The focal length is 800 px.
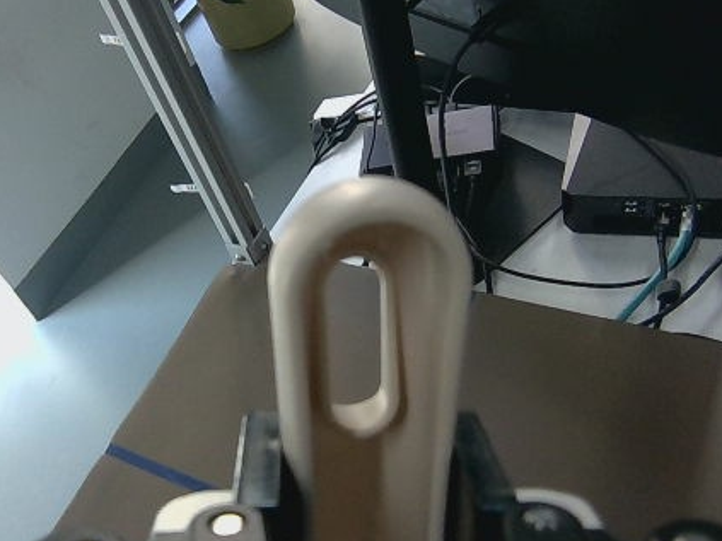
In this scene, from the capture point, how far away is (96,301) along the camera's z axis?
1892mm

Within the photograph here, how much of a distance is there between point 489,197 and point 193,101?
1.115 feet

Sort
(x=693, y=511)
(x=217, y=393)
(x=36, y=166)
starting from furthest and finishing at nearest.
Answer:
1. (x=36, y=166)
2. (x=217, y=393)
3. (x=693, y=511)

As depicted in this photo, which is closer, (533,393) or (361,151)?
(533,393)

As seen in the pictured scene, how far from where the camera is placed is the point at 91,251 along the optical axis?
1.998 m

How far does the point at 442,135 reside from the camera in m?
0.783

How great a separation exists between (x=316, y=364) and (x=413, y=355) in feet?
0.055

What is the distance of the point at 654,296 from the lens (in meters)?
0.699

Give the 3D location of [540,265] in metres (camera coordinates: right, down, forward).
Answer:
(0.170, -0.005, 0.773)

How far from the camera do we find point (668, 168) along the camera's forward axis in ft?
2.442

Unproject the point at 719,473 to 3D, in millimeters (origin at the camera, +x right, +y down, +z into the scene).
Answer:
(230, 131, 531)

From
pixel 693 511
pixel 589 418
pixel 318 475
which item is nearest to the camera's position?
pixel 318 475

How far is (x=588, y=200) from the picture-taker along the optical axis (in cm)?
75.4

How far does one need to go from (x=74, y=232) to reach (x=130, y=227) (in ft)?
0.475

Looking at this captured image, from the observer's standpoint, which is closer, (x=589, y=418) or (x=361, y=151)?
(x=589, y=418)

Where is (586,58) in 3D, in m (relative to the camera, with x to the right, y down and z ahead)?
(0.177, -0.167, 0.638)

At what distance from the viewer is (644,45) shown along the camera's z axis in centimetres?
58.4

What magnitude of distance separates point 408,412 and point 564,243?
26.40 inches

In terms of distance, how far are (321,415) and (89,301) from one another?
1.874 m

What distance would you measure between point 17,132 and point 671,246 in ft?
4.922

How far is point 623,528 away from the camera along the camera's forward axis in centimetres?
52.1

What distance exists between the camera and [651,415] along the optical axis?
1.864ft

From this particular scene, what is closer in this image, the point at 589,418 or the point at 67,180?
the point at 589,418
